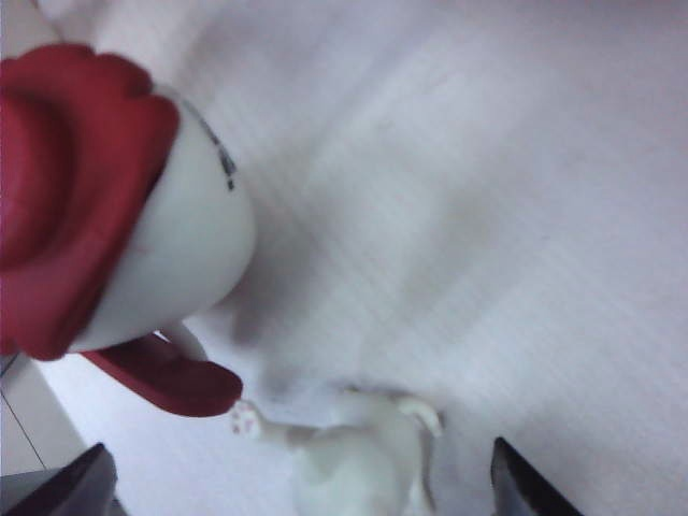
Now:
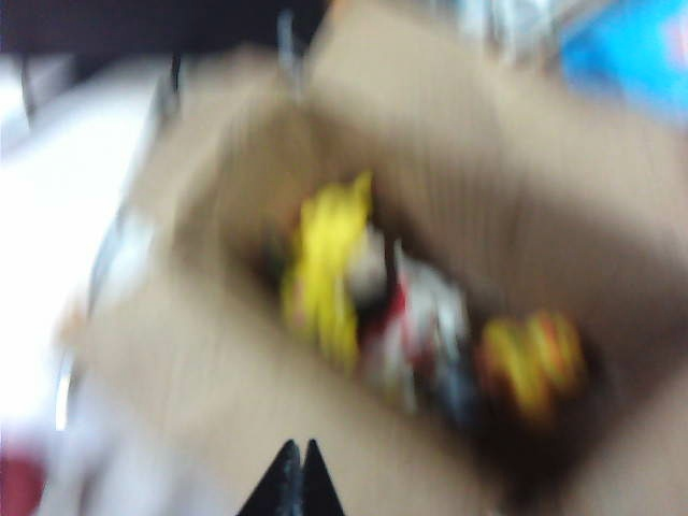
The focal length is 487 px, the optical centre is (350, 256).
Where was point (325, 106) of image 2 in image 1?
out of view
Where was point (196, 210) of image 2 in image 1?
out of view
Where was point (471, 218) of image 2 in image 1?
out of view
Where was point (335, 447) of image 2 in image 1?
out of view
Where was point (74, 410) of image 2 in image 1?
out of view
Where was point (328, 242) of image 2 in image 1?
out of view
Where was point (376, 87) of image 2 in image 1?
out of view
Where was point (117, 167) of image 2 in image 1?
out of view
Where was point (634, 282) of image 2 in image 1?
out of view
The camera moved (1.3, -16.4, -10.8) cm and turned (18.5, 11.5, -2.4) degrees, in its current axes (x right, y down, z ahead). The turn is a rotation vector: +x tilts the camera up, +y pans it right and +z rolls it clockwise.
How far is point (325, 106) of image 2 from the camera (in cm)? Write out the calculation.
Same point in image 1: out of view, so can't triangulate
Estimated depth ≈ 22.7 cm
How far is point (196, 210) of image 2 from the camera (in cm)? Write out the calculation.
Same point in image 1: out of view, so can't triangulate
Estimated depth ≈ 22.0 cm
